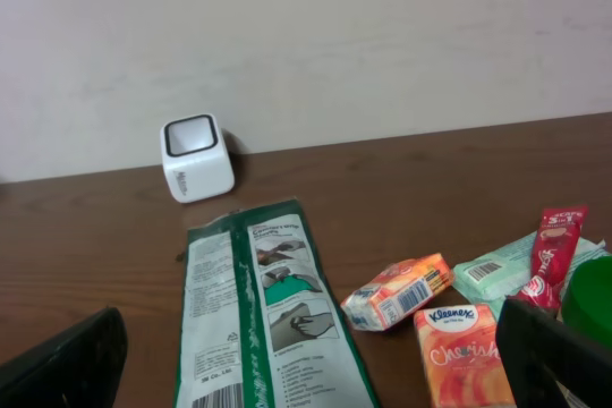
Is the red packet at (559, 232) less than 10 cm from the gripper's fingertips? Nope
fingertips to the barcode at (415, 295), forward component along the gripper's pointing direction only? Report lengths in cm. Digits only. 13.9
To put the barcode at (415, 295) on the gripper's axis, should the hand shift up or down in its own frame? down
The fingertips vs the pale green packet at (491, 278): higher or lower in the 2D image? Lower
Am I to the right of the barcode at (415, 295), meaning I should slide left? Nope
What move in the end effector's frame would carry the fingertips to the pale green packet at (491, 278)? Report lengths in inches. right 5.7, down 4.1, forward 6.6
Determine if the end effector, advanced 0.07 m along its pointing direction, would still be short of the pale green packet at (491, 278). Yep
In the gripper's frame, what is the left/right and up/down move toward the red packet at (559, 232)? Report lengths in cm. right 20.5, down 7.4
